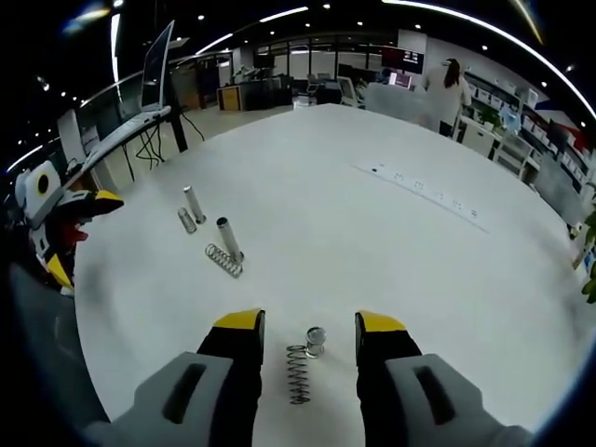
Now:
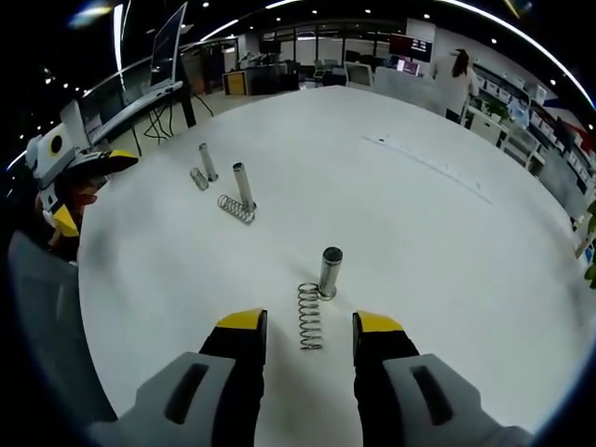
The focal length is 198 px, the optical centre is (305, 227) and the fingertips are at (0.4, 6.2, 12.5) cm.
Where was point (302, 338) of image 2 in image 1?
[291, 394]
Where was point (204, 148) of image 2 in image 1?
[190, 192]
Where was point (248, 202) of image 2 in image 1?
[235, 254]
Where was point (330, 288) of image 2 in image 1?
[317, 347]
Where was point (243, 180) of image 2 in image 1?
[228, 235]
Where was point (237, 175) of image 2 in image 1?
[222, 232]
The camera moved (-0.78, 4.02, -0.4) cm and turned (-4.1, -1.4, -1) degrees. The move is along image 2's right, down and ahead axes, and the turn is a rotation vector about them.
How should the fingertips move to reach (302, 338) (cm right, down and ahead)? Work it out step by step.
Same point in image 1: (291, 394)
Lens distortion: too large to triangulate
Depth by eye: about 13.1 cm
Right of the camera: about -0.2 cm
Down from the camera: about 8.3 cm
From the fingertips = (right, down, depth) - fingertips = (-0.2, 8.3, 13.1) - (0.4, 6.2, 12.5) = (-0.6, 2.1, 0.6) cm
Would the fingertips close on that exact spot? no
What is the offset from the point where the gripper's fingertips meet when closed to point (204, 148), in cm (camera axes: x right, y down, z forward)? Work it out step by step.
Same point in image 1: (190, 192)
Lens distortion: too large to triangulate
Depth by eye: about 22.1 cm
Right of the camera: about -13.4 cm
Down from the camera: about -10.4 cm
From the fingertips = (right, down, depth) - fingertips = (-13.4, -10.4, 22.1) - (0.4, 6.2, 12.5) = (-13.8, -16.6, 9.6) cm
Would the fingertips close on that exact spot? no
